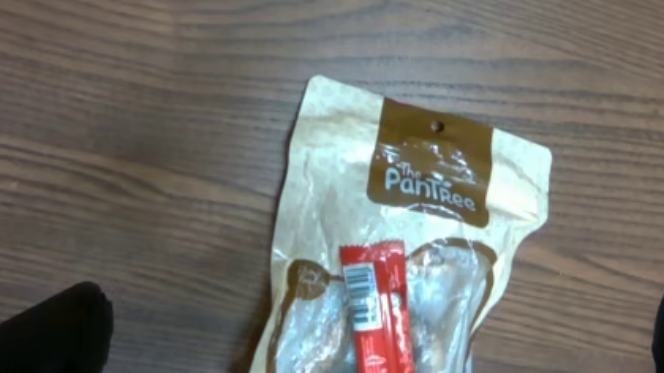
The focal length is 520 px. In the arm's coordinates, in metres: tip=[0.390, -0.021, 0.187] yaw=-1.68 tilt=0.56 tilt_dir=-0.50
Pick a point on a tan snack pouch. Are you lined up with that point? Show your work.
Tan snack pouch: pixel (408, 174)
Spot straight below the gripper: (295, 216)
Error right in the image ≈ 0.059 m
Error up in the image ≈ 0.022 m
Image right, in the arm's axes = (cos(yaw), sin(yaw)) = (cos(-1.68), sin(-1.68)) = (-0.109, -0.994)
Image up, in the arm's axes = (-sin(yaw), cos(yaw)) = (0.994, -0.109)
Move = error right × image right + error up × image up = 0.059 × (-0.109, -0.994) + 0.022 × (0.994, -0.109) = (0.015, -0.061) m
New position = tip + move = (0.390, -0.021) + (0.015, -0.061) = (0.405, -0.082) m
Length of the move = √(0.015² + (-0.061)²) = 0.063 m
Lined up (within 0.02 m)? 0.063 ≥ 0.02, so no
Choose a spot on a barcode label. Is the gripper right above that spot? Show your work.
Barcode label: pixel (359, 272)
Spot straight below the gripper: (295, 216)
Error right in the image ≈ 0.031 m
Error up in the image ≈ -0.029 m
Image right, in the arm's axes = (cos(yaw), sin(yaw)) = (cos(-1.68), sin(-1.68)) = (-0.109, -0.994)
Image up, in the arm's axes = (-sin(yaw), cos(yaw)) = (0.994, -0.109)
Move = error right × image right + error up × image up = 0.031 × (-0.109, -0.994) + (-0.029) × (0.994, -0.109) = (-0.032, -0.028) m
New position = tip + move = (0.390, -0.021) + (-0.032, -0.028) = (0.358, -0.049) m
Length of the move = √((-0.032)² + (-0.028)²) = 0.043 m
Lined up (within 0.02 m)? 0.043 ≥ 0.02, so no
